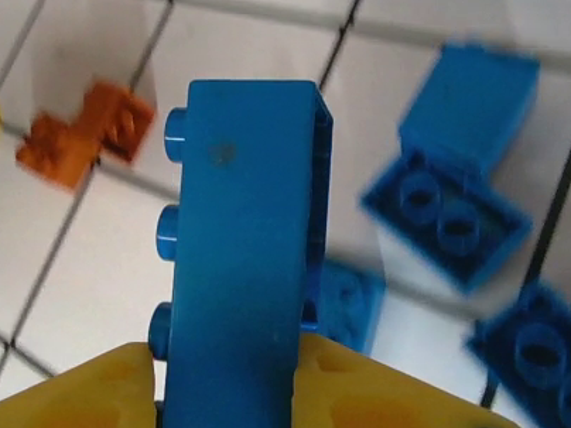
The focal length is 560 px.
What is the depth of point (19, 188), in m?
0.309
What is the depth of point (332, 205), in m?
0.228
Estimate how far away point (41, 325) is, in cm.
27.3
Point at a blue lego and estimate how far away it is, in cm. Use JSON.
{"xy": [554, 365], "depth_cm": 16.2}
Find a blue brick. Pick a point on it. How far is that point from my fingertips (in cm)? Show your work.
Where the fingertips would meet: at (219, 372), depth ≈ 9.3 cm
Blue brick: at (467, 230), depth ≈ 18.4 cm
Ahead = object depth − fingertip depth = 18.4 − 9.3 = 9.1 cm
Right of the fingertips ≈ 8.4 cm
Down from the fingertips ≈ -1.3 cm
Distance = √(ahead² + right² + down²) = √(9.1² + 8.4² + (-1.3)²) = 12.5 cm
